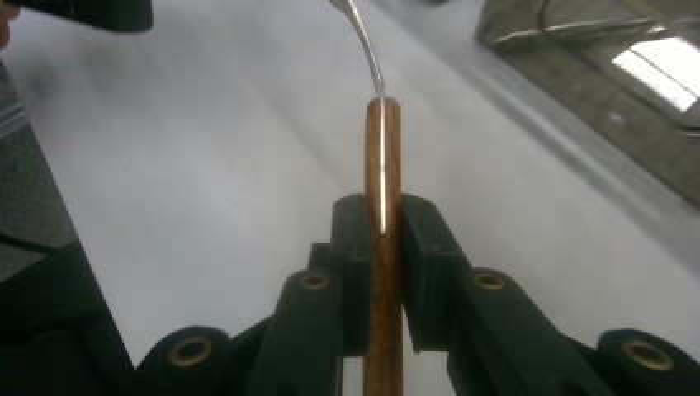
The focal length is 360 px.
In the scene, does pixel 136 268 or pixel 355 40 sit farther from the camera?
pixel 355 40

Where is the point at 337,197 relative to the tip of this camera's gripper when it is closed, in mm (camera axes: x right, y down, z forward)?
(-14, -9, 65)

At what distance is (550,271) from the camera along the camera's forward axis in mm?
157

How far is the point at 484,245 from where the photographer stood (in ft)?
0.537

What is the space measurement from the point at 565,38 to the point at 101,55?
261 millimetres

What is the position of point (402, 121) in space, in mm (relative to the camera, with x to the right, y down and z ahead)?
(28, -42, 192)

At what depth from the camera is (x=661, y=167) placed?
162 millimetres

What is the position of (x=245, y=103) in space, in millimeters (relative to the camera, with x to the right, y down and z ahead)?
(-58, -54, 202)

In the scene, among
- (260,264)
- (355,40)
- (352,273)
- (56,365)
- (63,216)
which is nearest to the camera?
(352,273)

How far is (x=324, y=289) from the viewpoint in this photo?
0.067 m

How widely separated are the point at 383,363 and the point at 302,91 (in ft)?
0.525

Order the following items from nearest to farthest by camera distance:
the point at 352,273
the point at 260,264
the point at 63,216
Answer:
the point at 352,273 < the point at 260,264 < the point at 63,216

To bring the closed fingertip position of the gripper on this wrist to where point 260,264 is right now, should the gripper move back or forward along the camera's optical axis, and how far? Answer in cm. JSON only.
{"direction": "forward", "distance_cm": 5.4}

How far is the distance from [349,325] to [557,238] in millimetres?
131

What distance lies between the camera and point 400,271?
8.9 cm

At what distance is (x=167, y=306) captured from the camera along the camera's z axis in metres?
0.162

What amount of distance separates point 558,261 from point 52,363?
1.039 ft

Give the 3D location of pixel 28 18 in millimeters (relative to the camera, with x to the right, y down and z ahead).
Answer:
(-212, -120, 237)

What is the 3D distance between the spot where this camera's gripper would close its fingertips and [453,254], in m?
0.040

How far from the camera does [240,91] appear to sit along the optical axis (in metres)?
0.205

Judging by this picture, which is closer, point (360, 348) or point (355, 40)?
point (360, 348)

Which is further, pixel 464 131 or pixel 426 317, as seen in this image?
pixel 464 131

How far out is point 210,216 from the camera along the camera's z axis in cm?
17.7

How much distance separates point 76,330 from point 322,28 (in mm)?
288

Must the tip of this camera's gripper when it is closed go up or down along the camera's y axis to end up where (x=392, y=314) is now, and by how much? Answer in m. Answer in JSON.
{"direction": "down", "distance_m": 0.019}

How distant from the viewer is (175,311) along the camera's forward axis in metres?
0.161

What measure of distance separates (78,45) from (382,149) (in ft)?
0.787
